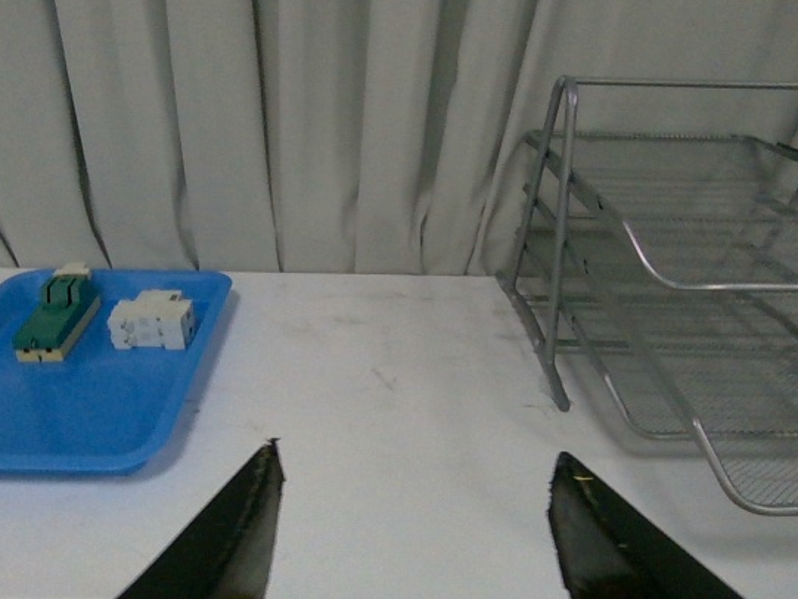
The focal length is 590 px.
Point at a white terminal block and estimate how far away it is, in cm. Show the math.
Location: (149, 322)
Endpoints: (108, 320), (195, 320)
Apparent size = 195 - 108 = 87 px
Physical size ≈ 8.5 cm
Distance from the camera = focal length * physical size / apparent size = 590 * 8.5 / 87 = 57.6 cm
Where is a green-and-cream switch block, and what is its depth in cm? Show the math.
Location: (55, 325)
Endpoints: (37, 305), (82, 333)
Apparent size = sqrt((82 - 37)^2 + (333 - 305)^2) = 53 px
Physical size ≈ 5.6 cm
Distance from the camera = focal length * physical size / apparent size = 590 * 5.6 / 53 = 62.3 cm
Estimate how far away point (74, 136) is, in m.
0.661
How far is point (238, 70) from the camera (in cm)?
60.5
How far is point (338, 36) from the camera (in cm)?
59.2
